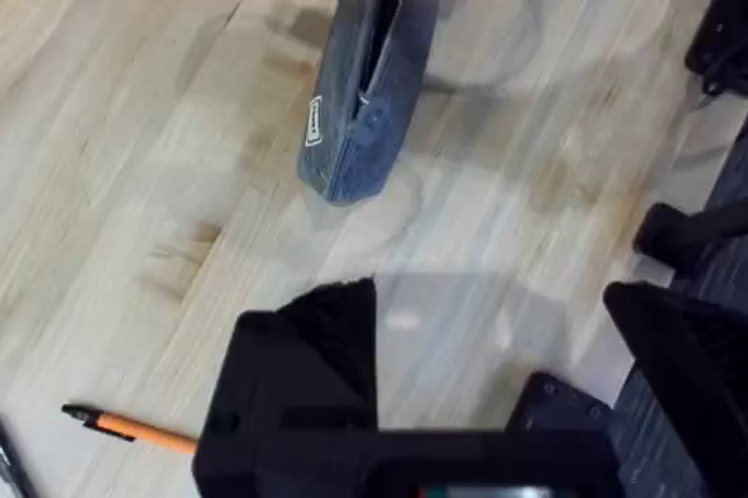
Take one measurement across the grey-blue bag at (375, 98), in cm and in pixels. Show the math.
Physical size ~ 7.7 cm
Edge pixels: (317, 83), (413, 109)
Size in pixels = sqrt((413 - 317)**2 + (109 - 83)**2) = 99 px
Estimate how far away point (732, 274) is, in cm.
123.6
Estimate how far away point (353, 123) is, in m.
0.35
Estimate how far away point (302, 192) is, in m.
0.44
